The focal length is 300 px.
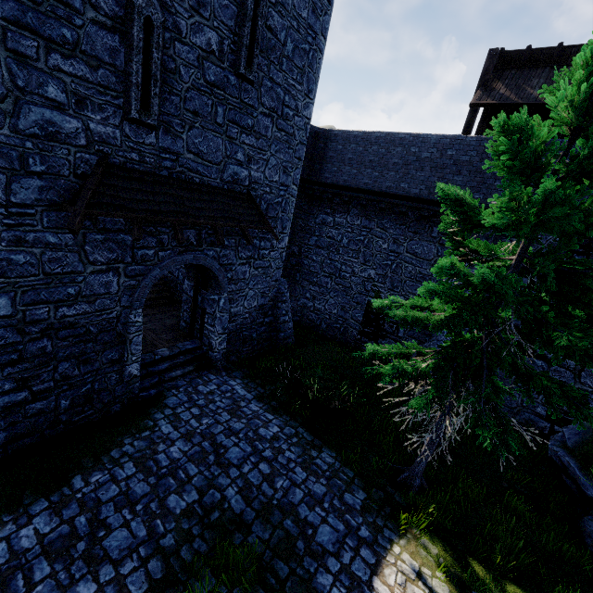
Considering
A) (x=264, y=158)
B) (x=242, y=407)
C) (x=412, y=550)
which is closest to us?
(x=412, y=550)

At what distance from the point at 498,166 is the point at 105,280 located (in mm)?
8977

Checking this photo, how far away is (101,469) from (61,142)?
679 cm

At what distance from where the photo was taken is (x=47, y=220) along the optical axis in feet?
19.8

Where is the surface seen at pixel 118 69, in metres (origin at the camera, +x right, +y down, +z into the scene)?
(-3.69, -4.71, 6.13)

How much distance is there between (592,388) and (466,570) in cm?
917

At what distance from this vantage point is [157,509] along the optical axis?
19.6 ft

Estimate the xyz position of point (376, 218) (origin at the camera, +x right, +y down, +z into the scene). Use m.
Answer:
(3.93, -3.84, 14.54)

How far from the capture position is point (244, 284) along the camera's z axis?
11398 mm

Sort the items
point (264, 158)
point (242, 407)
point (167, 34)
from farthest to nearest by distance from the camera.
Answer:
point (264, 158), point (242, 407), point (167, 34)

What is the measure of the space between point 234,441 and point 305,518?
8.38 ft

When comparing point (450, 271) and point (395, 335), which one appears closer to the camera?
point (450, 271)

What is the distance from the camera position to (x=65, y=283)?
6.67 meters

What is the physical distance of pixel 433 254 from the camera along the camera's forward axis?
13.5m

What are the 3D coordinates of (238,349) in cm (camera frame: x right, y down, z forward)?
(-236, 217, 1209)

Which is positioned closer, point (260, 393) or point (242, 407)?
point (242, 407)

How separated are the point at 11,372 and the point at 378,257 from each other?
45.3ft

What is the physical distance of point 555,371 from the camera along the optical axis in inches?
451

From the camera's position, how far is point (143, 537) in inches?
215

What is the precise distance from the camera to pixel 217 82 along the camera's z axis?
7.89m

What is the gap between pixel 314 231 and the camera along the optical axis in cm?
1691

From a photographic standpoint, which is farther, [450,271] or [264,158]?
[264,158]

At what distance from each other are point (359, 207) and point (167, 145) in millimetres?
10136
